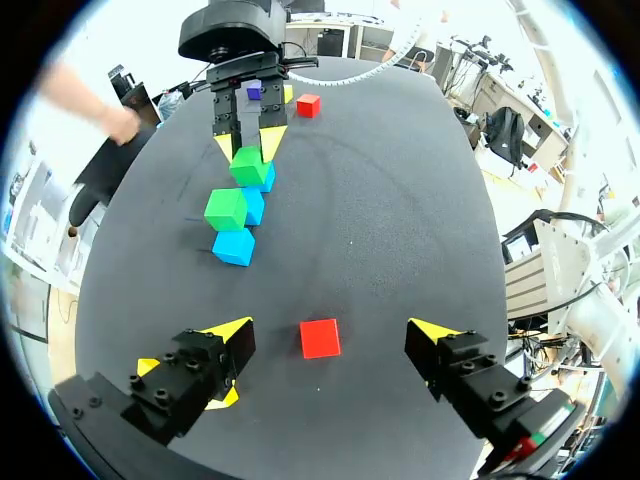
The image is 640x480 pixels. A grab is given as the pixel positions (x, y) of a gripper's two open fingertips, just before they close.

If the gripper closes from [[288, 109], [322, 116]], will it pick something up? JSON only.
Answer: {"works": true}

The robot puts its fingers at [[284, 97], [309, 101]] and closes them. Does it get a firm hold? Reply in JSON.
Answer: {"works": false, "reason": "misses"}

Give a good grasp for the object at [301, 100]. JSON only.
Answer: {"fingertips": [[294, 106], [323, 112]]}

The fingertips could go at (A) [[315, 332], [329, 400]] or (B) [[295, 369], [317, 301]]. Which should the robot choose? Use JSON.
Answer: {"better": "B", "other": "finger_hits_object"}

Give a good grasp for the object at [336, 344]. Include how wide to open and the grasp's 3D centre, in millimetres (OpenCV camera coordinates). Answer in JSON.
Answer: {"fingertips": [[291, 340], [348, 334]], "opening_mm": 51, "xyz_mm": [-8, 83, 174]}

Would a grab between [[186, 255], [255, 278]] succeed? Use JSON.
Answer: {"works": false, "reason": "misses"}

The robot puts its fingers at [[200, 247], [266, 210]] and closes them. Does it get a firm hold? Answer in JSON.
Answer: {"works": true}

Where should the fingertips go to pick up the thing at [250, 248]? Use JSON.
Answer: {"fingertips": [[208, 230], [256, 230]]}

